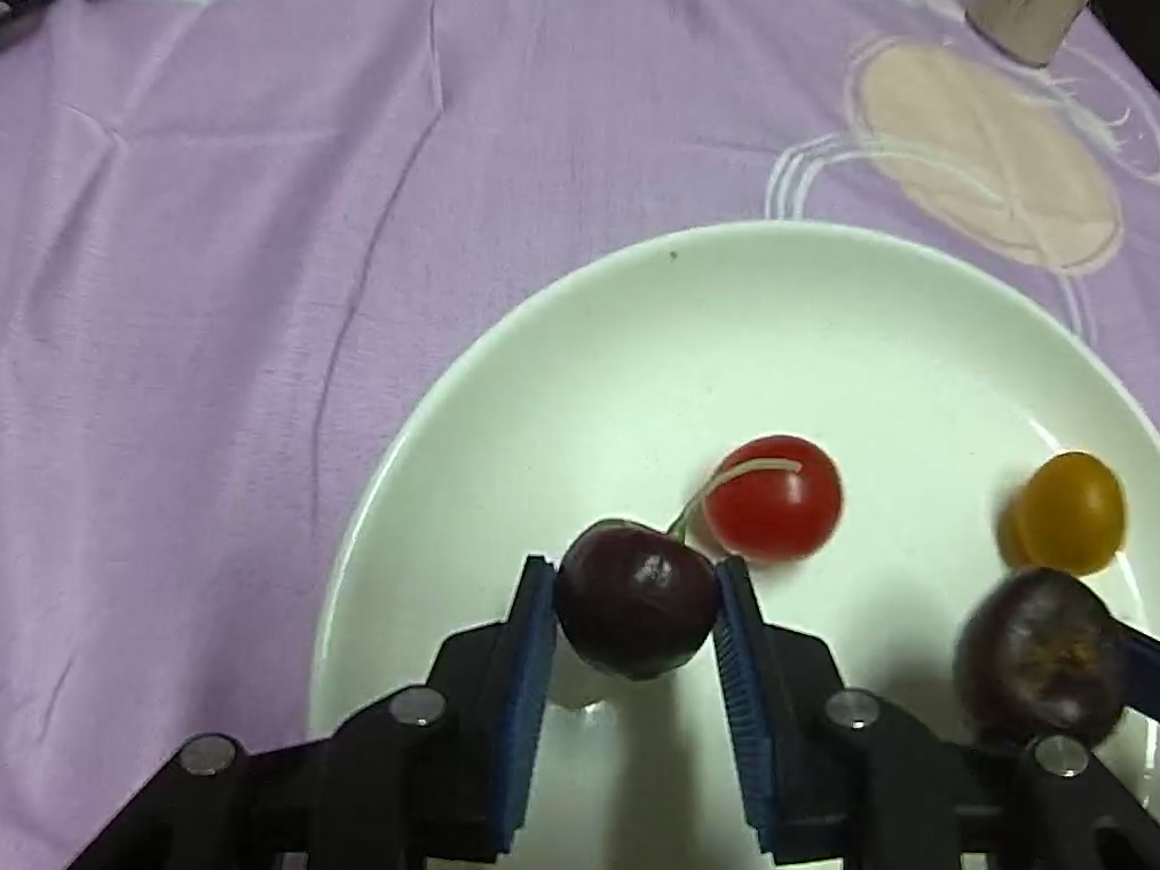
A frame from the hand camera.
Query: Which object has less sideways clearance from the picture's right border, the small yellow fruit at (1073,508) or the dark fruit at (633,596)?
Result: the small yellow fruit
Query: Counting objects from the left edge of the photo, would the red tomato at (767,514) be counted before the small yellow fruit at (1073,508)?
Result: yes
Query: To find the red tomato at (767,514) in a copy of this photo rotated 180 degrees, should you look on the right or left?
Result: left
